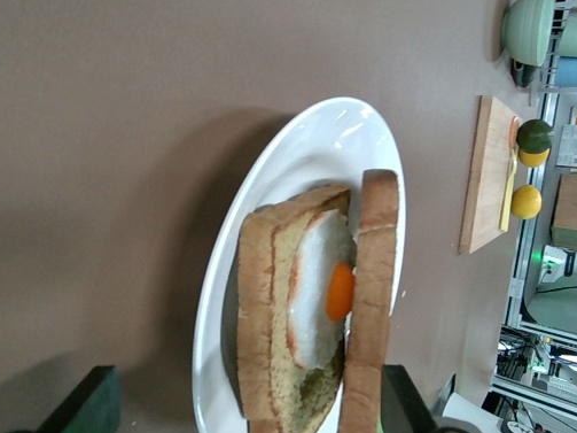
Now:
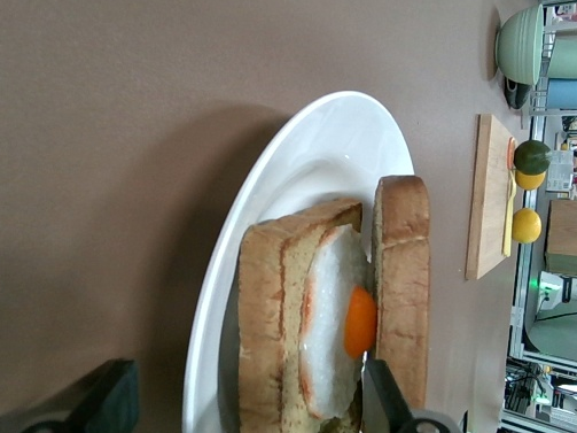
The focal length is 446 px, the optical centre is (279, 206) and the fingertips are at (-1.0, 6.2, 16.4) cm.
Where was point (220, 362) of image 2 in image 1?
[223, 321]
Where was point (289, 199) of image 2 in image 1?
[286, 185]
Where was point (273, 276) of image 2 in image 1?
[265, 255]
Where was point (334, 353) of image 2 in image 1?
[317, 316]
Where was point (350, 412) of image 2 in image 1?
[332, 366]
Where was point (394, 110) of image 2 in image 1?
[387, 102]
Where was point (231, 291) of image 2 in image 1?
[232, 265]
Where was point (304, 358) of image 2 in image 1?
[291, 320]
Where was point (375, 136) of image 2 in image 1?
[364, 131]
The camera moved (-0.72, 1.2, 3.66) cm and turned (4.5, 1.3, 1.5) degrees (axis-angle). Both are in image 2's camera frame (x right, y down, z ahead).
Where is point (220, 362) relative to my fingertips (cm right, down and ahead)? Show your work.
Match in image 1: (223, 321)
Lens distortion: small
Without the rotation = (223, 321) rotated by (-4.5, -1.3, -1.5) degrees = (215, 361)
Shift in x = 215 − 220 = -5 px, too small to triangulate
Depth ≈ 16.3 cm
Right of the camera = (x − centre x) × depth ÷ focal length = (220 − 279) × 16.3 ÷ 446 = -2.2 cm
Down from the camera = (y − centre y) × depth ÷ focal length = (362 − 206) × 16.3 ÷ 446 = 5.7 cm
Offset = (right, down, depth) − fingertips = (-2.2, 5.7, 16.3) − (-1.0, 6.2, 16.4) = (-1.2, -0.5, -0.1) cm
If I closed now, would that point be between the fingertips? yes
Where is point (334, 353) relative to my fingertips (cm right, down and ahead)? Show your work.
Match in image 1: (317, 316)
Lens distortion: small
Without the rotation = (317, 316) rotated by (-4.5, -1.3, -1.5) degrees = (311, 353)
Shift in x = 311 − 334 = -23 px
Pixels from centre = 311 − 279 = 32 px
Depth = (focal length × move right − pixels from centre × move ahead) ÷ shift = (446 × (-0.72) − 32 × 3.66) ÷ (-23) = (-321.12 − 117.12) ÷ (-23) = -438.24 ÷ (-23) = 19.1 cm
Right of the camera = (x − centre x) × depth ÷ focal length = (334 − 279) × 19.1 ÷ 446 = 2.4 cm
Down from the camera = (y − centre y) × depth ÷ focal length = (353 − 206) × 19.1 ÷ 446 = 6.3 cm
Offset = (right, down, depth) − fingertips = (2.4, 6.3, 19.1) − (-1.0, 6.2, 16.4) = (3.4, 0.1, 2.7) cm
If I closed now, would that point be between the fingertips? no
